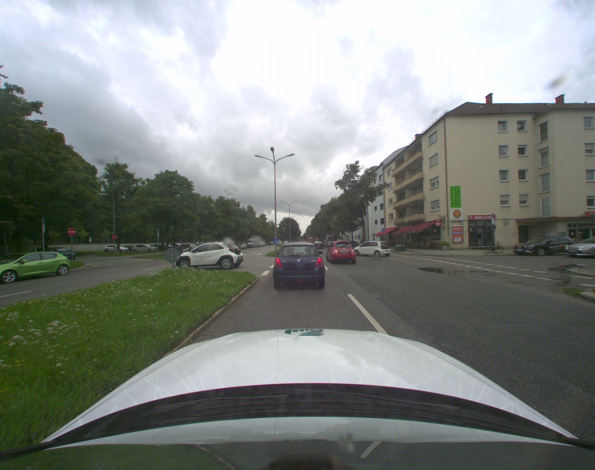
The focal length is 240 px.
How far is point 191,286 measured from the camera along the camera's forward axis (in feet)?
20.9

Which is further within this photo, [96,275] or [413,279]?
[96,275]

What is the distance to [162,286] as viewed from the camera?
6864 millimetres

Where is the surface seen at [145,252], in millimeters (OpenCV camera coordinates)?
(-23007, 2702, 36249)

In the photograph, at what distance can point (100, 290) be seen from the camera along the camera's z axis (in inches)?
263

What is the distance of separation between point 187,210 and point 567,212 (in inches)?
1661

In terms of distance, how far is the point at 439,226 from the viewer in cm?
2834

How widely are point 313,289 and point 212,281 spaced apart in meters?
3.00

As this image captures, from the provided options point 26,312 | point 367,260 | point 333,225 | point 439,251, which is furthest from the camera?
point 333,225

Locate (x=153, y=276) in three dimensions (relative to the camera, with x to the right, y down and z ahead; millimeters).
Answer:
(-5109, 1467, 8506)

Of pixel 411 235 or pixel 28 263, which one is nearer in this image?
pixel 28 263

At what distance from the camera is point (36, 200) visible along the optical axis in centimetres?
1883

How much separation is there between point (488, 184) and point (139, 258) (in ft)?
132

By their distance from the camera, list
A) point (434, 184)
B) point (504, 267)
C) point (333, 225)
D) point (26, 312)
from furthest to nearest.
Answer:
point (333, 225)
point (434, 184)
point (504, 267)
point (26, 312)

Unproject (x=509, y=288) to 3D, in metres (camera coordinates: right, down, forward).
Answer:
(6.61, 1.66, 7.29)

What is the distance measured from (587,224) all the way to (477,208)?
10.4m

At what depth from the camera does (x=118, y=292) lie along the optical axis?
20.0ft

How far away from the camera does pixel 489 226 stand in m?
26.0

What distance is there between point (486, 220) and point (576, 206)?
8208 millimetres

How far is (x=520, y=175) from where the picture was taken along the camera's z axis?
27973 mm

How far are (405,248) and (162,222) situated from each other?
3025cm

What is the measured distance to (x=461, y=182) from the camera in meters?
26.0

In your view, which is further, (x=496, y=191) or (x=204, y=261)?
(x=496, y=191)
